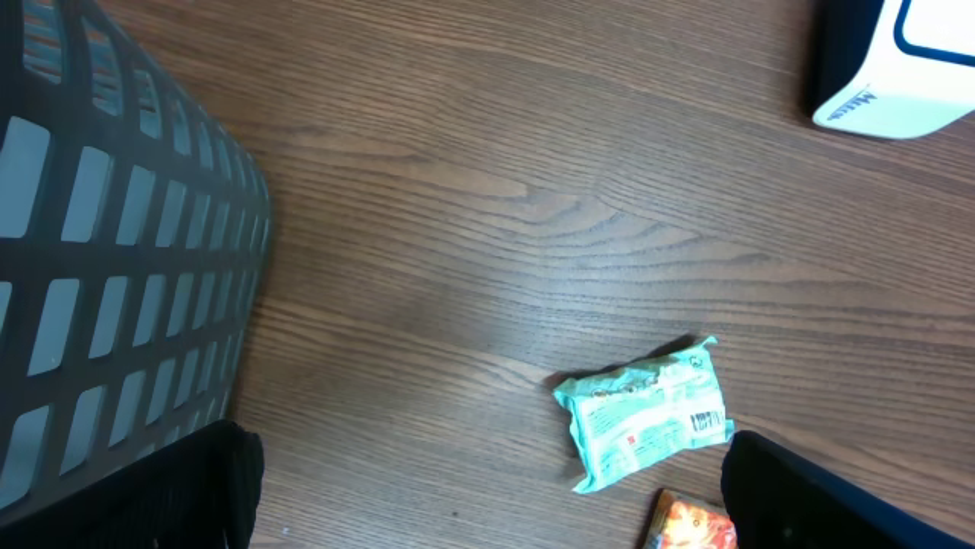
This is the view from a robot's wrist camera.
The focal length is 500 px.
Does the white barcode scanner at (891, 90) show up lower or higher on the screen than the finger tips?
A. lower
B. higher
B
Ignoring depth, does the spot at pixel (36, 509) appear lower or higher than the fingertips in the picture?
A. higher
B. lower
B
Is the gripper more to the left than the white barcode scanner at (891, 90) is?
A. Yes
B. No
A
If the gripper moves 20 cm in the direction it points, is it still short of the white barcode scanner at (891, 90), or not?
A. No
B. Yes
B
